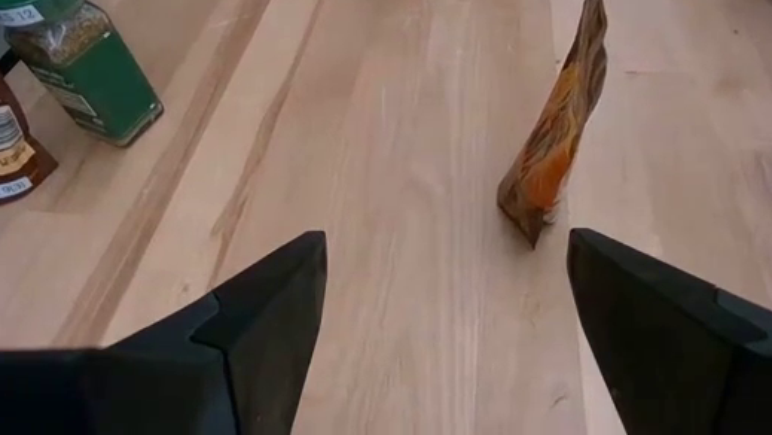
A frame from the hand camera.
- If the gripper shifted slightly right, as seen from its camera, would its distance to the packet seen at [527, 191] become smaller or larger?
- smaller
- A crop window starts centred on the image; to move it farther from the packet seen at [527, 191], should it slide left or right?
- left
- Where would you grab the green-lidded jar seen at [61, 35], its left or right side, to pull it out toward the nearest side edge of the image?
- left
